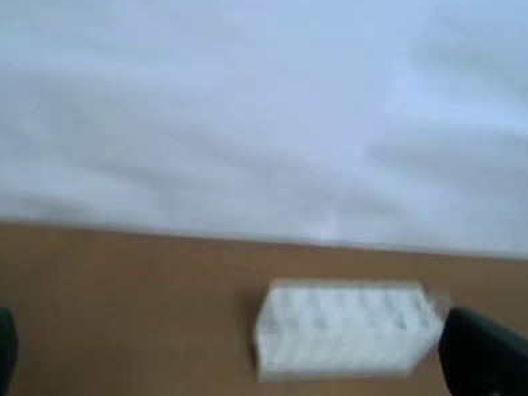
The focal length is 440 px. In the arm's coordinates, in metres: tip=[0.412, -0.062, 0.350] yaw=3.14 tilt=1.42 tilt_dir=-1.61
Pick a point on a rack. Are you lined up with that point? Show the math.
Rack: pixel (345, 329)
Going straight down, the gripper lands: below the image
Gap right in the image ≈ 0.159 m
Gap up in the image ≈ 0.207 m
Image right, in the arm's axes = (cos(yaw), sin(yaw)) = (cos(3.14), sin(3.14)) = (-1.000, 0.002)
Image up, in the arm's axes = (-sin(yaw), cos(yaw)) = (-0.002, -1.000)
Move = gap right * image right + gap up * image up = 0.159 * (-1.000, 0.002) + 0.207 * (-0.002, -1.000) = (-0.159, -0.207) m
New position = tip + move = (0.412, -0.062) + (-0.159, -0.207) = (0.253, -0.269) m
Length of the move = sqrt((-0.159)^2 + (-0.207)^2) = 0.261 m
Lined up (within 0.02 m)? 0.261 >= 0.02, so no
